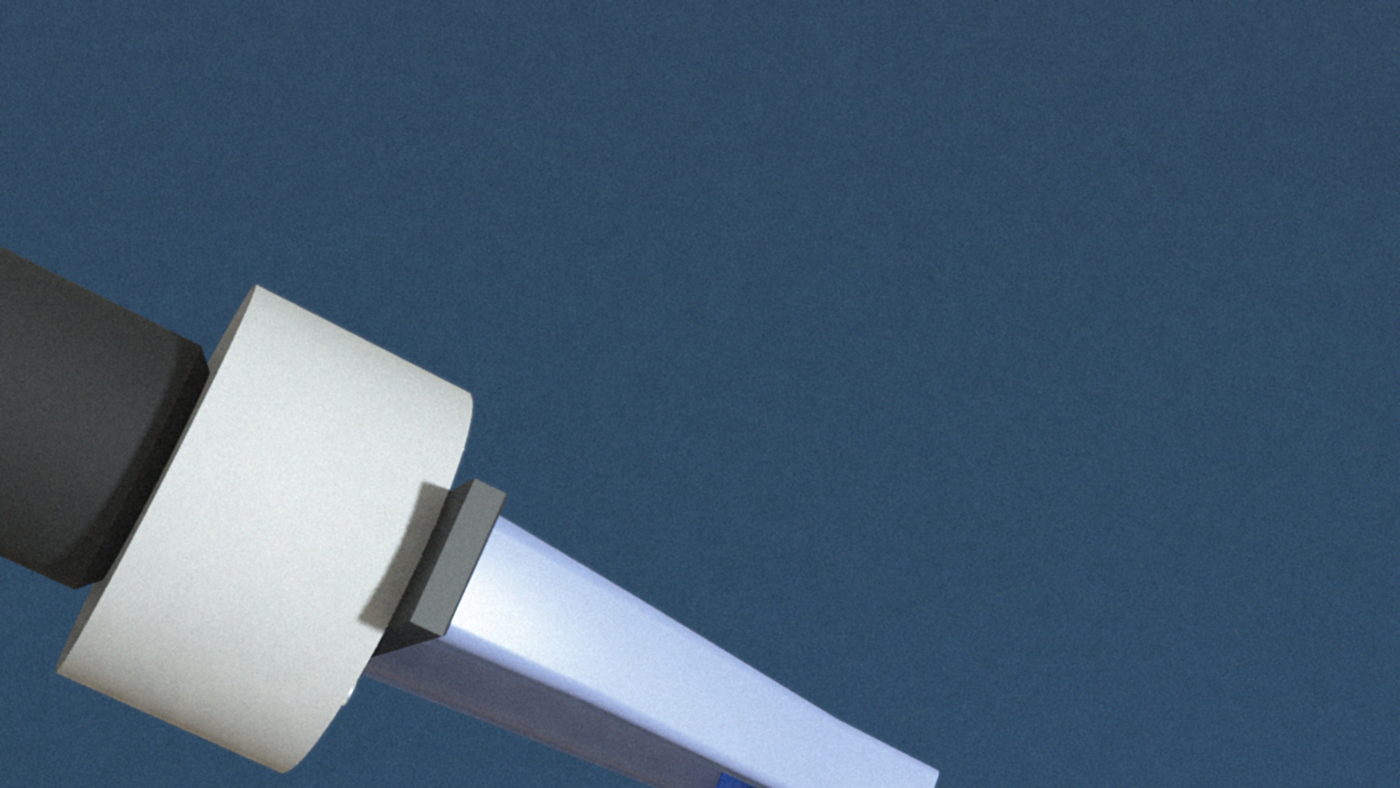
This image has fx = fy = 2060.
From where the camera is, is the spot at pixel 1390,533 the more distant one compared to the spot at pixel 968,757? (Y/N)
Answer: Y
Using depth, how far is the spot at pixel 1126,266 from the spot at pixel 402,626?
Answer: around 2.79 metres
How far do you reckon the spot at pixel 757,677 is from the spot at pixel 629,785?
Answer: around 1.65 metres
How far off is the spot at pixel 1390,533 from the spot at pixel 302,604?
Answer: around 2.23 metres
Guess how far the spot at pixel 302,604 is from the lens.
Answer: around 0.29 metres
